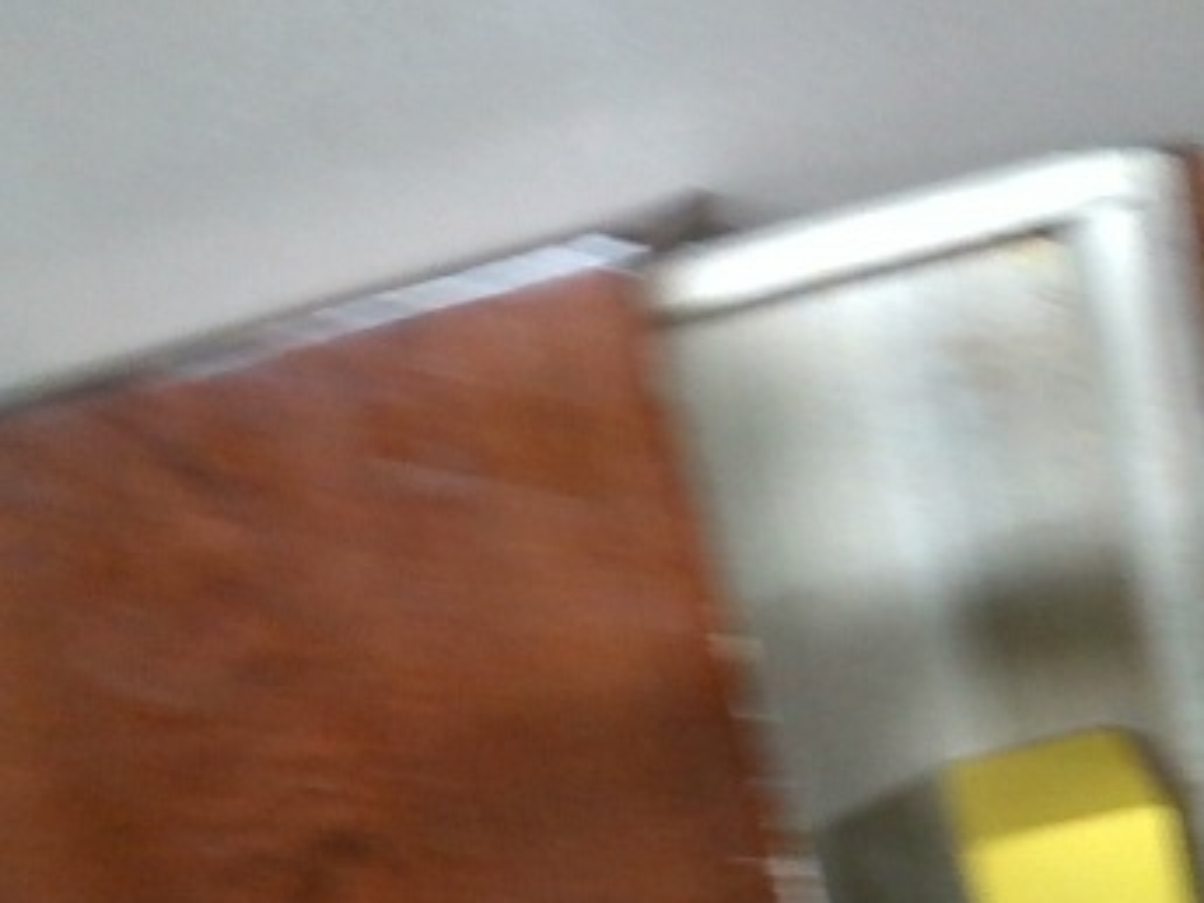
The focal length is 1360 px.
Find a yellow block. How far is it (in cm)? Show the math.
Position in the image: (1072, 845)
Opposite edges: (968, 894), (1186, 842)
Apparent size = sqrt((1186 - 968)^2 + (894 - 842)^2) = 224 px
True size ≈ 5.5 cm
Distance from the camera = focal length * true size / apparent size = 1360 * 5.5 / 224 = 33.4 cm
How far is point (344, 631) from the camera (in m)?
0.297
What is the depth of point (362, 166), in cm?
47.8
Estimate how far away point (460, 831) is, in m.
0.306
